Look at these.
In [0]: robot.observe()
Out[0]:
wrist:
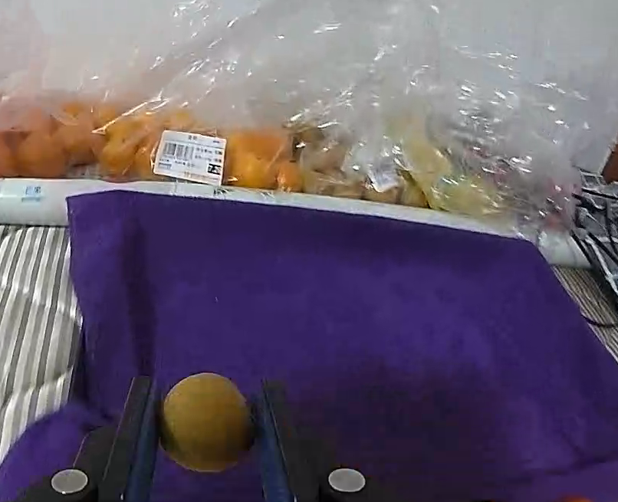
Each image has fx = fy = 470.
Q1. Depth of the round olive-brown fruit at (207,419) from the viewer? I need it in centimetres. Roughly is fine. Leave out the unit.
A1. 10

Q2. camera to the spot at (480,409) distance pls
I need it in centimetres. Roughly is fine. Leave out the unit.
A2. 26

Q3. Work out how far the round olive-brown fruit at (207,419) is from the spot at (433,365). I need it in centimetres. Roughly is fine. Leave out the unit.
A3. 21

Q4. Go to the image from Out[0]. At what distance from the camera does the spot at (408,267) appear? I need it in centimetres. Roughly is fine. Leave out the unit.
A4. 34

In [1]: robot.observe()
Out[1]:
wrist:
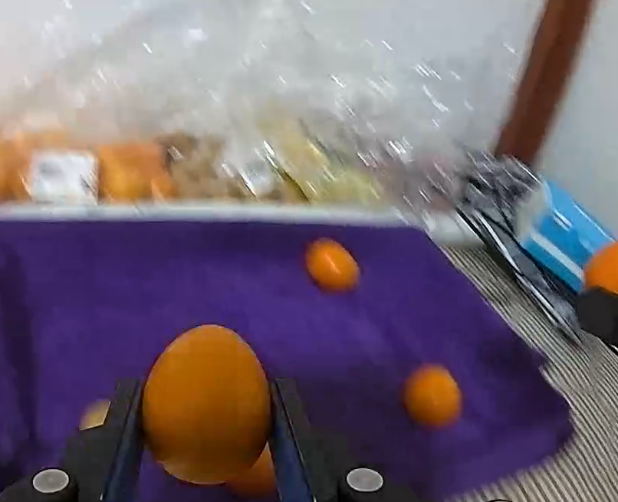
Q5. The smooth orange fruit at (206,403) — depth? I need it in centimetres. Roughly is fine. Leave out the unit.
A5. 10

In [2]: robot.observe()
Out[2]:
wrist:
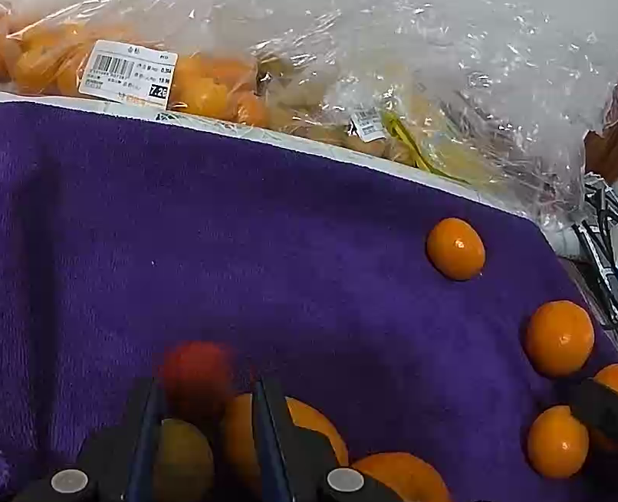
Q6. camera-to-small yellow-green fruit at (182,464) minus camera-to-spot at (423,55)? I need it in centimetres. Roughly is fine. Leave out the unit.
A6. -21

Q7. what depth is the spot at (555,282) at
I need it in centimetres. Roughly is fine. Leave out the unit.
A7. 29

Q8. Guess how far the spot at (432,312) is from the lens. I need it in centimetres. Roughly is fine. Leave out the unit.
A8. 24

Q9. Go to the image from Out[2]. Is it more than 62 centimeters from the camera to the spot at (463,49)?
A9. no

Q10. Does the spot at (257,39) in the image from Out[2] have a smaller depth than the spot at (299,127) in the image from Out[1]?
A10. yes

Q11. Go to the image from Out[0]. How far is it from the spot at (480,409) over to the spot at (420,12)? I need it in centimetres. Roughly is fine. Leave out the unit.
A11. 35

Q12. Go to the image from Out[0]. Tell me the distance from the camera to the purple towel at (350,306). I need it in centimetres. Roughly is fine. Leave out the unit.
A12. 30

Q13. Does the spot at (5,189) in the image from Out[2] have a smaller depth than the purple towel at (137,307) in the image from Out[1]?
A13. yes

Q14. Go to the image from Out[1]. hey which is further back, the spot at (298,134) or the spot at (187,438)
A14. spot at (298,134)

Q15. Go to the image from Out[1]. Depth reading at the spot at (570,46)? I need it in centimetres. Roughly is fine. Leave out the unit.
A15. 60

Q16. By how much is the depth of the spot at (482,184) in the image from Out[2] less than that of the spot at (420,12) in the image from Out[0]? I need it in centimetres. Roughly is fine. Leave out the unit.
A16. 9

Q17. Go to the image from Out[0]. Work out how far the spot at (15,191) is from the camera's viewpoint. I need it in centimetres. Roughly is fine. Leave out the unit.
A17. 27

